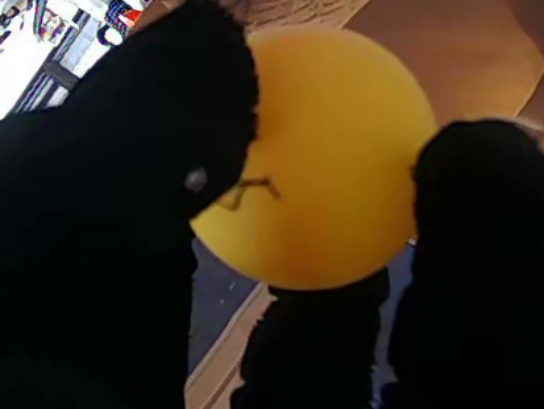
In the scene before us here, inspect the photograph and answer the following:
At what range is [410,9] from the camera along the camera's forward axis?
0.695 metres

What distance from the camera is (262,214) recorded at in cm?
11.6

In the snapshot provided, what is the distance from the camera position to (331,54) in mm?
115

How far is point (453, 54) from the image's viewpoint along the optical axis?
627mm

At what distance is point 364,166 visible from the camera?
11.4 cm

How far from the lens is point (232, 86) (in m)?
0.091

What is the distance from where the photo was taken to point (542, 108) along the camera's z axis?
1.798 feet

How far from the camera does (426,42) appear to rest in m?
0.657
